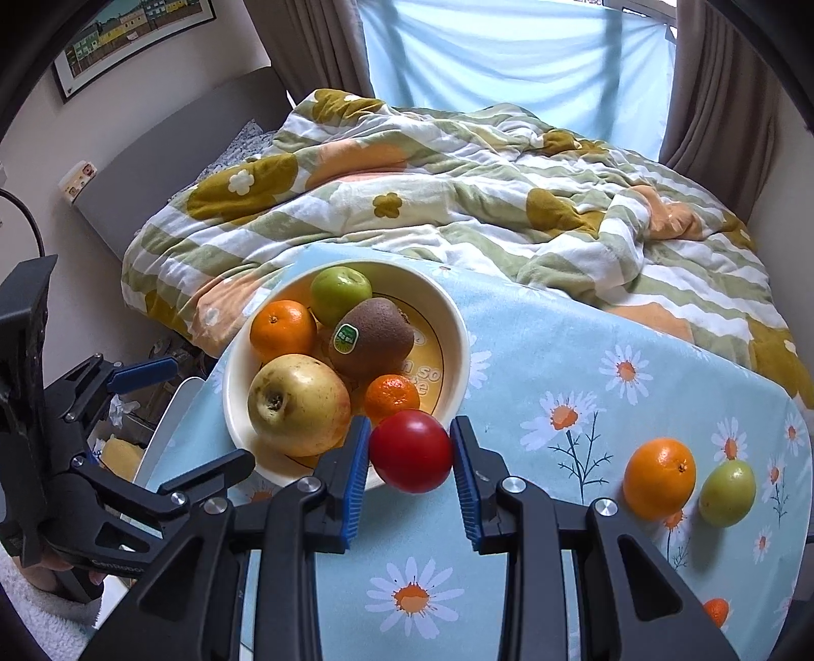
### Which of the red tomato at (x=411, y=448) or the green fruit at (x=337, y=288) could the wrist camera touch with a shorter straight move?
the red tomato

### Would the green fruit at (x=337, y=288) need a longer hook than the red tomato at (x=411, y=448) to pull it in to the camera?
yes

